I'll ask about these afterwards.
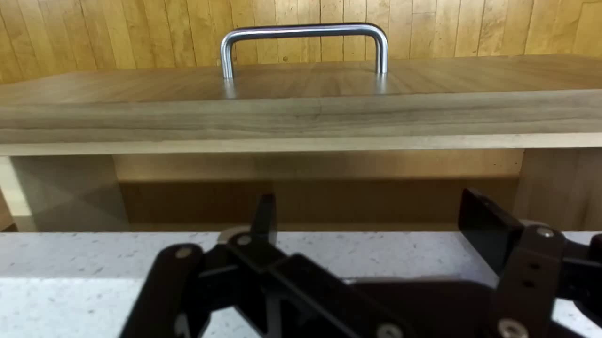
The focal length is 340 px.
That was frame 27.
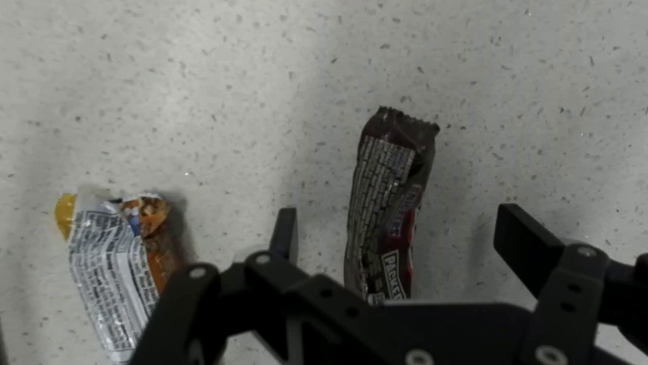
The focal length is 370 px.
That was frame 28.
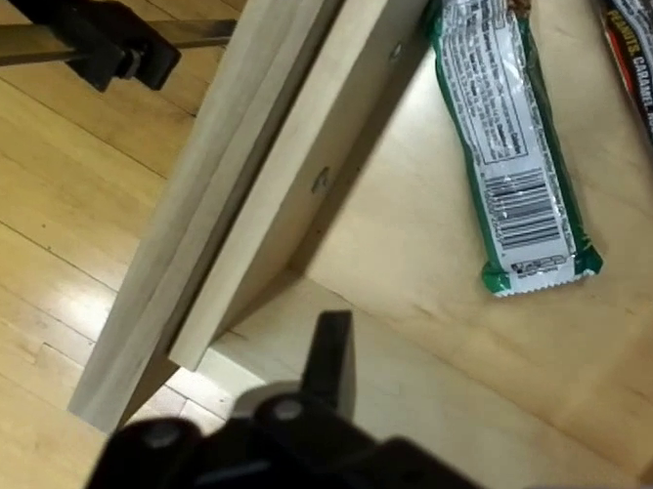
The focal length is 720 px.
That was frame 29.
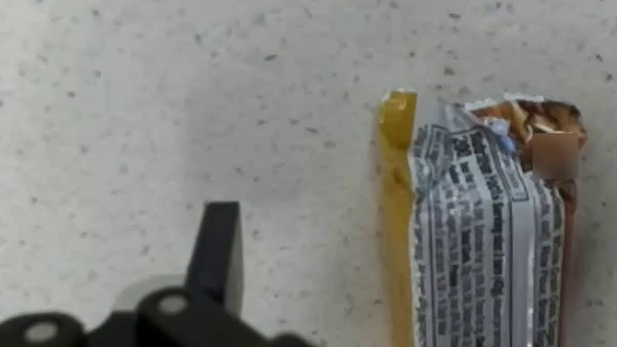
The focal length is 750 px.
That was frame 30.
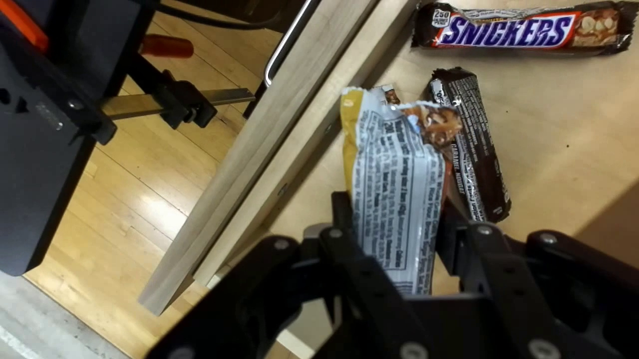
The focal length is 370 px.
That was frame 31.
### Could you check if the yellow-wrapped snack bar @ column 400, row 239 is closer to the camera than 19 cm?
Yes.

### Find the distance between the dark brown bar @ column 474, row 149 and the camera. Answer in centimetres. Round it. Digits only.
26

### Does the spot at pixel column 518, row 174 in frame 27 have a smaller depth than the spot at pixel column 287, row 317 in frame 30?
No.

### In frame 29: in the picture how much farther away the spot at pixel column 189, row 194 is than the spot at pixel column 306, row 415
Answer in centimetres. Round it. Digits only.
12

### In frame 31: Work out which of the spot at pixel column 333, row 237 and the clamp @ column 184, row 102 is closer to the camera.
spot at pixel column 333, row 237

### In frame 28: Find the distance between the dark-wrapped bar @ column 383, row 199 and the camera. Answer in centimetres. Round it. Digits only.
14

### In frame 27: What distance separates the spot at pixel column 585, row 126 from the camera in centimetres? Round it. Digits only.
16

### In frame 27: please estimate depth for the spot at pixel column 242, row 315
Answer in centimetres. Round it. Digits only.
12

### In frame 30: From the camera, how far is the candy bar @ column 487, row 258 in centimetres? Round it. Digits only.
17

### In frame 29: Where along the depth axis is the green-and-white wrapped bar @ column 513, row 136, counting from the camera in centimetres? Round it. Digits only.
28

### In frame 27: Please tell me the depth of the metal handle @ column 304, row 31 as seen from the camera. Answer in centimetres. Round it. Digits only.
22

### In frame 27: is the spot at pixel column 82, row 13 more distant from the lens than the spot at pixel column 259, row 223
Yes.

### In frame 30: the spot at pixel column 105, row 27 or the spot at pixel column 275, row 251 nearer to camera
spot at pixel column 105, row 27

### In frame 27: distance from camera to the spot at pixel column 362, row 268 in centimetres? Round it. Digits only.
15

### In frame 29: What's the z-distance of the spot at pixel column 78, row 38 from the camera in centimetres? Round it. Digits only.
32

